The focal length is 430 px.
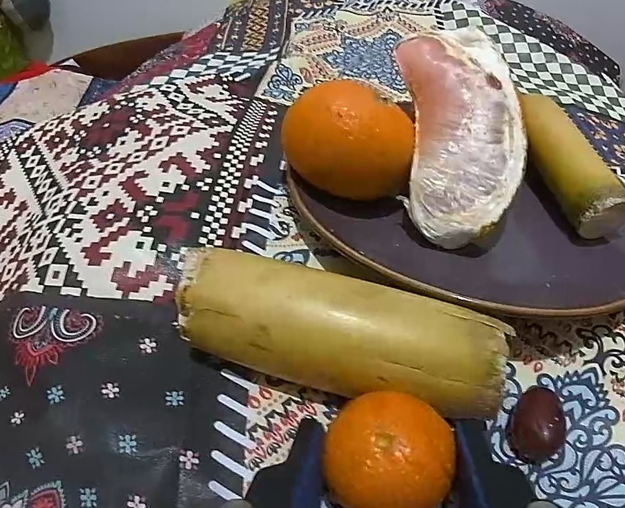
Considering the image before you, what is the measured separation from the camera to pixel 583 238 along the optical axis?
0.596ft

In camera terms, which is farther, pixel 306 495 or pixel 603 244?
pixel 603 244

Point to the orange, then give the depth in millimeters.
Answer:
(389, 456), 92 millimeters

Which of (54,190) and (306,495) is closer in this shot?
(306,495)

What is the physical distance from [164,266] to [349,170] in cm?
8.4

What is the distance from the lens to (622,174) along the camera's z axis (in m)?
0.23

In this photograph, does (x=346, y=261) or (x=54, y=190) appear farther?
(x=54, y=190)

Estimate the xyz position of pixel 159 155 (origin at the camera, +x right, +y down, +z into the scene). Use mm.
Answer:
(-81, -53, 210)

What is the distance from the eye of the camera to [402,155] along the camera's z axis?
6.90 inches

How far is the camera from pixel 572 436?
0.385ft

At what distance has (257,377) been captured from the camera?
13.6cm

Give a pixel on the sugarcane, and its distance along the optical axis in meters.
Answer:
(342, 338), 0.118 meters

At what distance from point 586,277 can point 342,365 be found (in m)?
0.12

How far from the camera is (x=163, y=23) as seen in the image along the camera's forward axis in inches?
48.60

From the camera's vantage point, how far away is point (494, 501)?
0.232ft

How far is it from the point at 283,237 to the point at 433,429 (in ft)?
0.35

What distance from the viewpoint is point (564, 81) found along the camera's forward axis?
0.36m

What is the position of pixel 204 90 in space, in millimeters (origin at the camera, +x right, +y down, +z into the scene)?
(-80, -117, 281)

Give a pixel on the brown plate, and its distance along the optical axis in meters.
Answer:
[564, 275], 0.160 meters

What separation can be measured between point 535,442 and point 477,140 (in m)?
0.12
